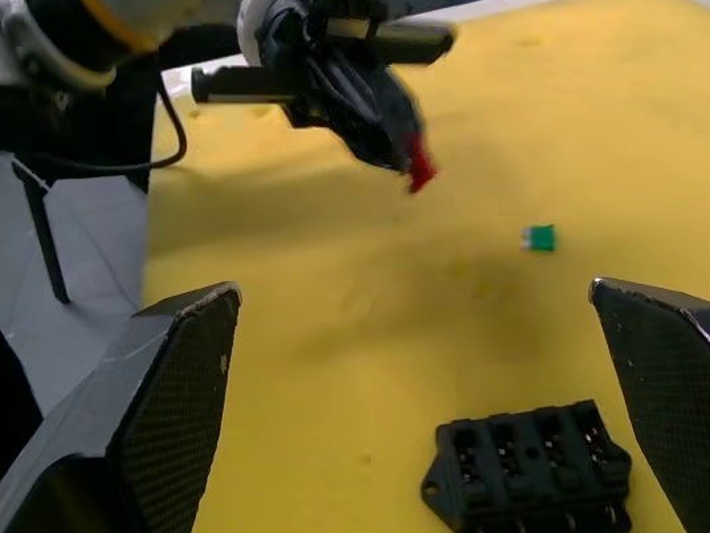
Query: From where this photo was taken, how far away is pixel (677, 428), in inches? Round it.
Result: I'd say 3 in.
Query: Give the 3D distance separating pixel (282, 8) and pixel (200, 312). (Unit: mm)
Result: About 187 mm.
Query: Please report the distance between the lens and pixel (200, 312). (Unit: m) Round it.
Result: I'd estimate 0.08 m.
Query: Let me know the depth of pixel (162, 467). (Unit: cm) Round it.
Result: I'd estimate 7 cm.
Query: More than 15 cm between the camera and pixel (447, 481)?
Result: Yes.
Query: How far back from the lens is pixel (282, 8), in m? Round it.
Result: Roughly 0.23 m from the viewpoint.
